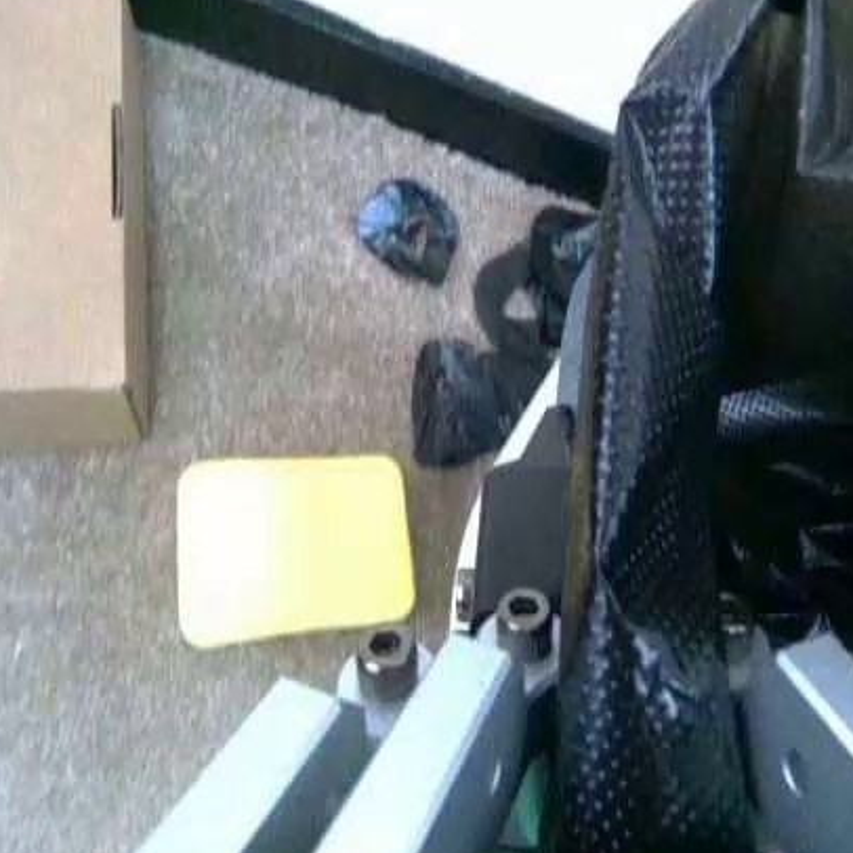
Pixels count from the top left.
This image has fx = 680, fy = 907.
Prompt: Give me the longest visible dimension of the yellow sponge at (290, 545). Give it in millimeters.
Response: 111 mm

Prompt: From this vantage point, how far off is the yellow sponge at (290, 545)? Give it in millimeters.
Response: 344 mm

